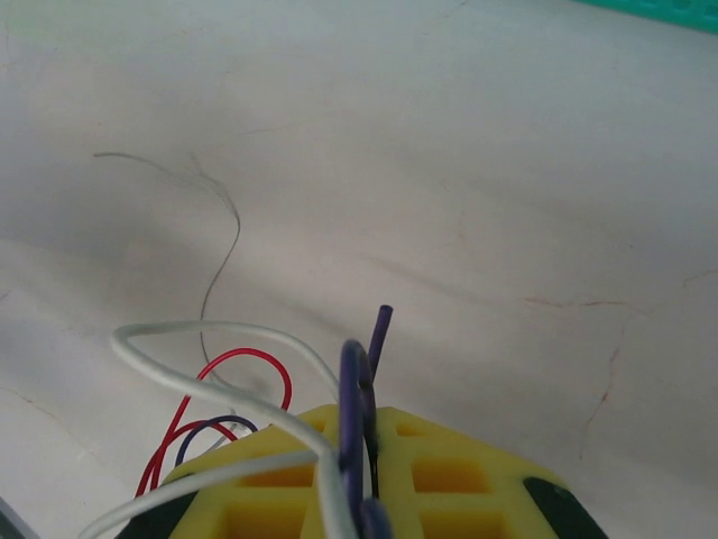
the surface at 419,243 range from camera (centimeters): 20
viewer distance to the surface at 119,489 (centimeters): 23
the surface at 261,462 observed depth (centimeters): 7
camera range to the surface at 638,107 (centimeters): 17
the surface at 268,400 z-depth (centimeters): 21
